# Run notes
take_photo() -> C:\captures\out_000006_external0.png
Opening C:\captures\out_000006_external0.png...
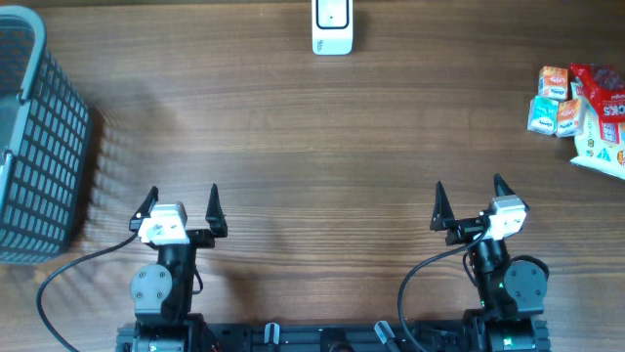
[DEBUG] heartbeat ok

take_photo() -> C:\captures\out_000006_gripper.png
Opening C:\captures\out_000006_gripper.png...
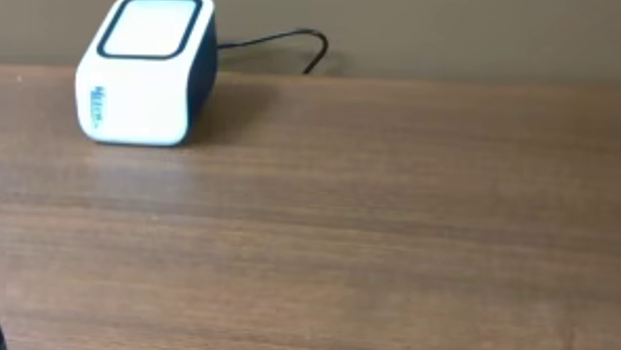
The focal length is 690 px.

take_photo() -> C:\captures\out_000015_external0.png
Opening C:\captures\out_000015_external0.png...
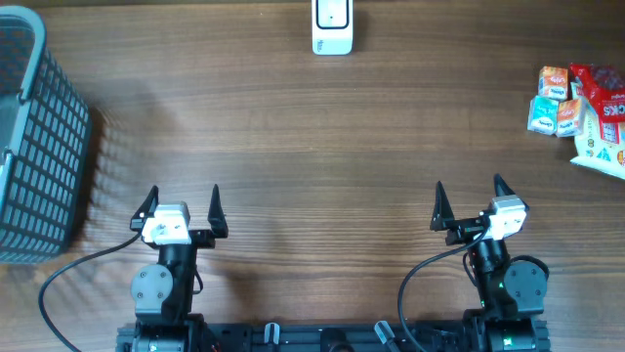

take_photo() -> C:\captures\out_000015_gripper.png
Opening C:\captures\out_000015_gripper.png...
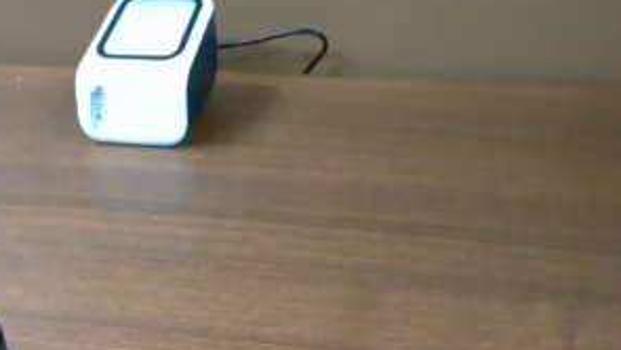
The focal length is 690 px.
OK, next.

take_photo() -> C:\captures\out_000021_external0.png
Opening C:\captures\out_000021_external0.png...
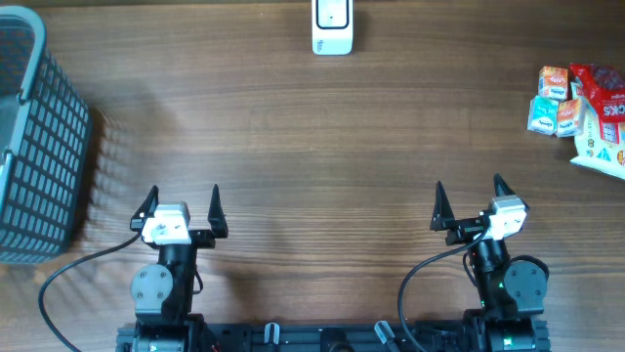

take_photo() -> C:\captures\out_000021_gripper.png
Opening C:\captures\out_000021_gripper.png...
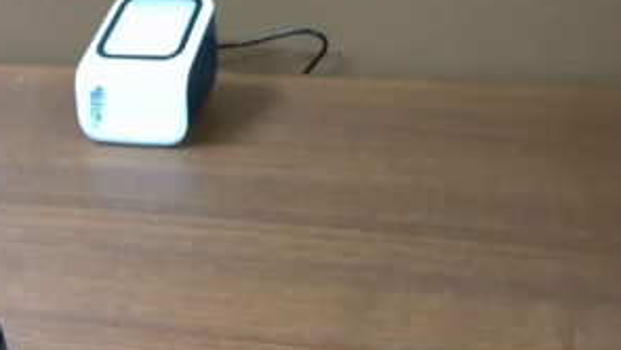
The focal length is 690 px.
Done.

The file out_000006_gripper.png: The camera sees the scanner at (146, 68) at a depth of 20in.
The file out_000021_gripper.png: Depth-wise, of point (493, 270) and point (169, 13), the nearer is point (493, 270).
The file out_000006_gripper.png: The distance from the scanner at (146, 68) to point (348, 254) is 8in.
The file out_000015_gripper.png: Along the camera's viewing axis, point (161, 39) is 21in out.
